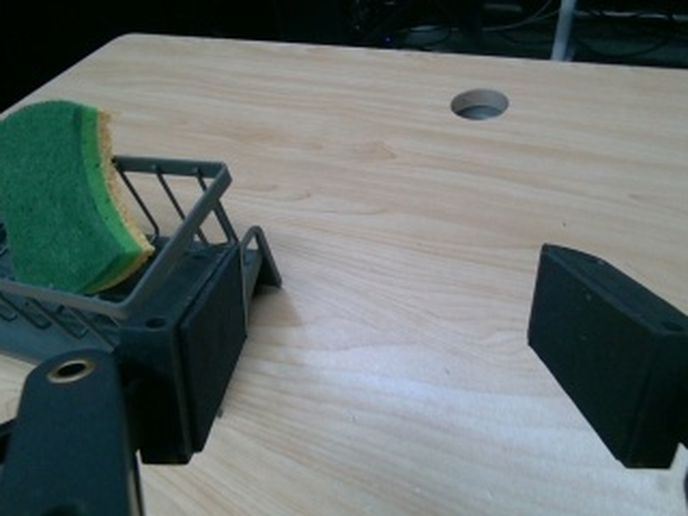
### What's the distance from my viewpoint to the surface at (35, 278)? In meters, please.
Approximately 0.245 meters.

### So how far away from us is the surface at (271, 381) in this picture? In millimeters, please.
Roughly 267 millimeters.

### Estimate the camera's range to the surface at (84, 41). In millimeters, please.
That's 878 millimeters.

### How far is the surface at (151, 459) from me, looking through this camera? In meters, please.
Its depth is about 0.072 meters.

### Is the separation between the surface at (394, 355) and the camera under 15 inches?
Yes.

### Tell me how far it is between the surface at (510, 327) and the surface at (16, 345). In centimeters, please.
I'd say 30.5 centimeters.

